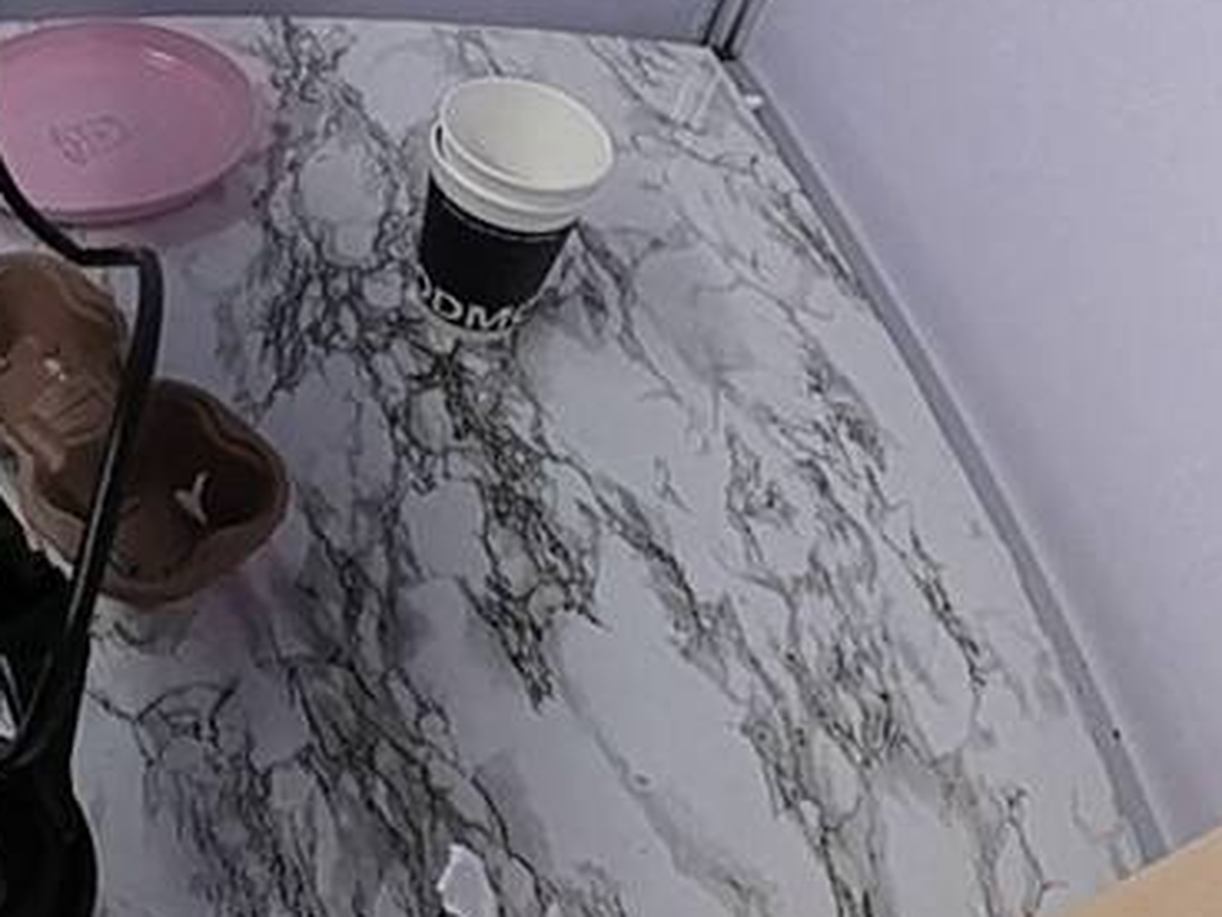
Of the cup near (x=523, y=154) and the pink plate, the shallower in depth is the cup.
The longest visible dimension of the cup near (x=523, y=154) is 5.3 inches.
